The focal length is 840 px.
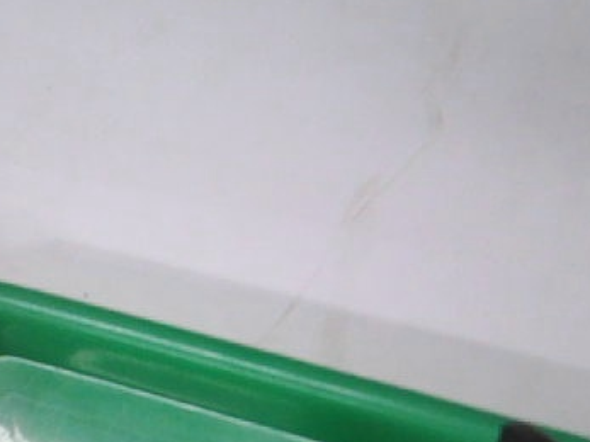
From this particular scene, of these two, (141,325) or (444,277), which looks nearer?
(141,325)

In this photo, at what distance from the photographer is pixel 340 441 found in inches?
10.64

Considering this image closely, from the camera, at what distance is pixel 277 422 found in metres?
0.27

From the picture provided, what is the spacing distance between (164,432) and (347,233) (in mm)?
95

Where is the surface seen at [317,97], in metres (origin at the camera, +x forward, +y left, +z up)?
(0.323, -0.008, 0.047)

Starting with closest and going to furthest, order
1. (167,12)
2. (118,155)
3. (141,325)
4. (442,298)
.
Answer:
(141,325)
(442,298)
(118,155)
(167,12)

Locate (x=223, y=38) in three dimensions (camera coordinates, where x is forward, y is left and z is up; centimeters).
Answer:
(33.5, 2.8, 7.2)

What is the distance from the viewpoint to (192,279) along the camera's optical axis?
0.30 meters

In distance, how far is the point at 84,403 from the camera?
28.2 centimetres

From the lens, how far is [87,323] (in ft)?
0.88

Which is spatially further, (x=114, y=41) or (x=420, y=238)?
(x=114, y=41)

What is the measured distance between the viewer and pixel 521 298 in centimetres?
29.0

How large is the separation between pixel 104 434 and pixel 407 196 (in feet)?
0.45

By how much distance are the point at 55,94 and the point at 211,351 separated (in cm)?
13.3

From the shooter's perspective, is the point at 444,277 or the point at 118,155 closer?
the point at 444,277

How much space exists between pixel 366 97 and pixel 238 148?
0.05m

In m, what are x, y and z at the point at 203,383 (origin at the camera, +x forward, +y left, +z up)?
(0.268, 0.030, -0.053)

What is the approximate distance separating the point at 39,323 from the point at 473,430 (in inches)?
5.57

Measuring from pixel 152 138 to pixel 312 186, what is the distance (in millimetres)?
65

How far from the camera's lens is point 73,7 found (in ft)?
1.13

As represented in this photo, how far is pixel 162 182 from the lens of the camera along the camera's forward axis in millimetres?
314

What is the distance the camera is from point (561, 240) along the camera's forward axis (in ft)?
0.98

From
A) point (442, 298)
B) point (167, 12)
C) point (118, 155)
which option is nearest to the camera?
point (442, 298)
